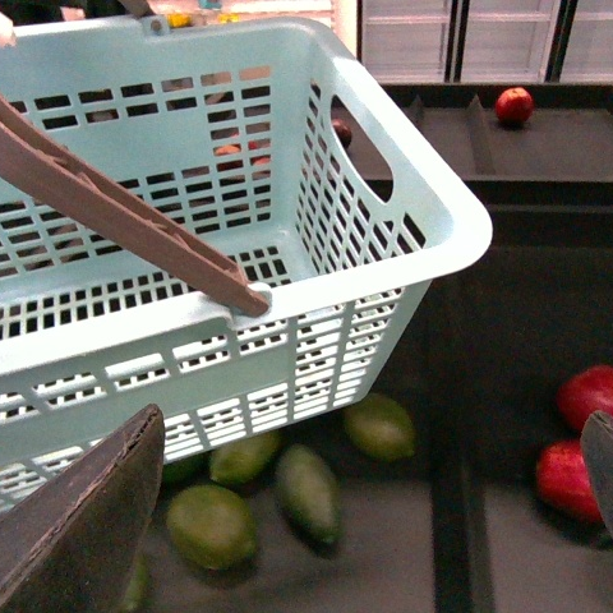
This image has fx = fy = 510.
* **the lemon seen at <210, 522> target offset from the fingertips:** Left by 10 centimeters; down by 26 centimeters; forward by 18 centimeters
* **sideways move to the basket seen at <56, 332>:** Left by 11 centimeters
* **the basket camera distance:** 18 centimeters
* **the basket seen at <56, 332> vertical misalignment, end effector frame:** Down by 3 centimeters
